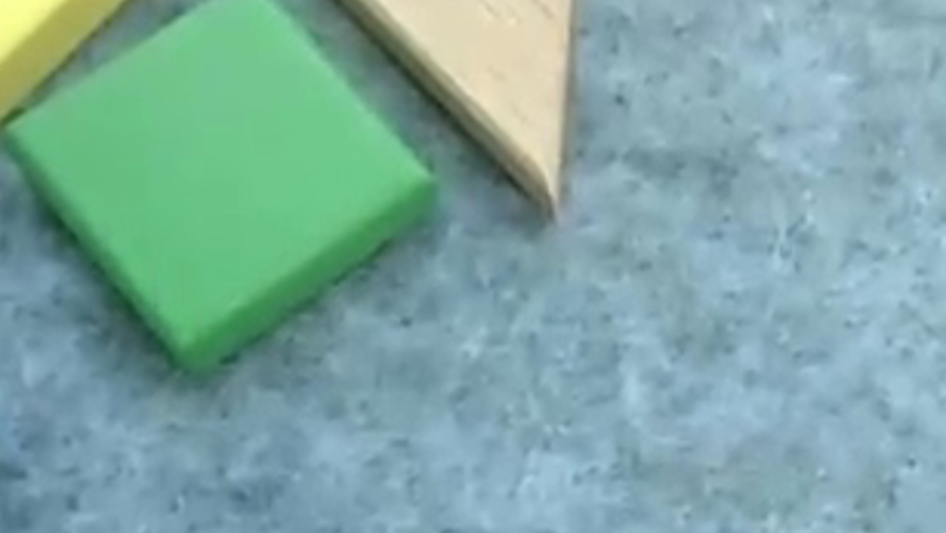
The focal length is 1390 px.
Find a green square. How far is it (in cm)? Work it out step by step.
Pixel: (220, 167)
Endpoints: (133, 48), (316, 292)
Apparent span = sqrt((316 - 133)^2 + (292 - 48)^2) = 305 px
Physical span ≈ 3.5 cm
Depth = focal length * physical span / apparent span = 1390 * 3.5 / 305 = 16.0 cm
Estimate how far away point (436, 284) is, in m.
0.163
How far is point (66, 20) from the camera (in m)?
0.163
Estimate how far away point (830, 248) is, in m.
0.168
